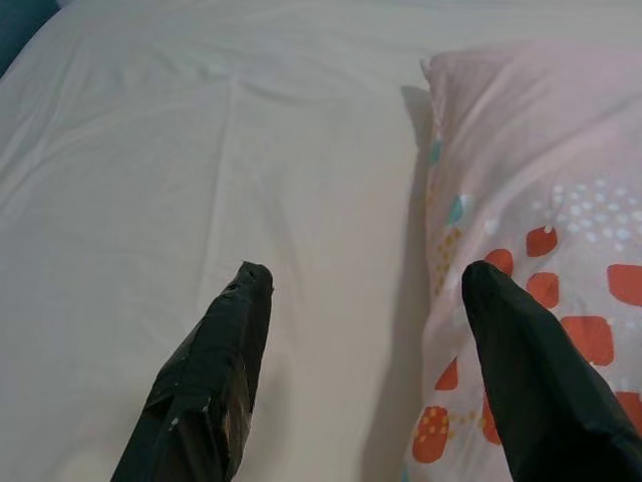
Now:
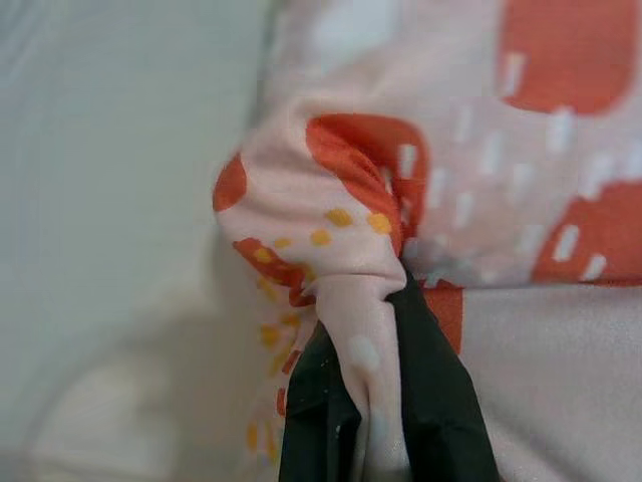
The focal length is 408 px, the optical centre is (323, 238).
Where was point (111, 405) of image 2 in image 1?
out of view
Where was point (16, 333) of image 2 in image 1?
out of view
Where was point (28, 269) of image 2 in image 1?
out of view
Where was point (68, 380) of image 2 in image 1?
out of view
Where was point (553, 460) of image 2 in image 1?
out of view
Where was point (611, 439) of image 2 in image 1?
out of view
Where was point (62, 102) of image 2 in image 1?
out of view
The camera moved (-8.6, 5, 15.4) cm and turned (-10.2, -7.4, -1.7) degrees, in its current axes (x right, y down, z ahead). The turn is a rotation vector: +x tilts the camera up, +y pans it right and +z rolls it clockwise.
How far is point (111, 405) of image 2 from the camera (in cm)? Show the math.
Same point in image 1: out of view, so can't triangulate
Depth ≈ 22.3 cm
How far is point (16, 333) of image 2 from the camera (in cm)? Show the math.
Same point in image 1: out of view, so can't triangulate
Depth ≈ 25.4 cm
